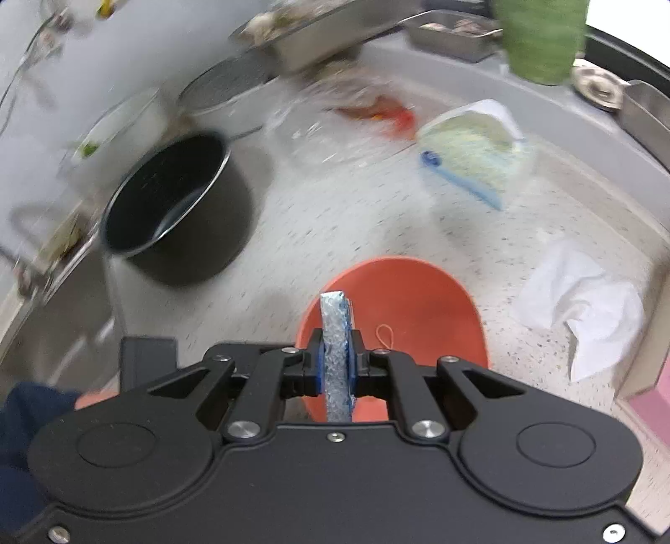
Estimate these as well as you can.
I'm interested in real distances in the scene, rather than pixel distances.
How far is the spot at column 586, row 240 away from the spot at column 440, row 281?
Around 8.5in.
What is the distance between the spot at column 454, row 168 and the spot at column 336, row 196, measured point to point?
Around 5.9in.
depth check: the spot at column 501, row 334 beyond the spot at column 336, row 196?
No.
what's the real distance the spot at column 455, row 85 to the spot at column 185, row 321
Around 18.4in.
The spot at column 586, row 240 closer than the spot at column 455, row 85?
Yes.
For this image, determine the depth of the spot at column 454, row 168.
Around 13.1in.
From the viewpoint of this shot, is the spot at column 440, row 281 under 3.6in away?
No.
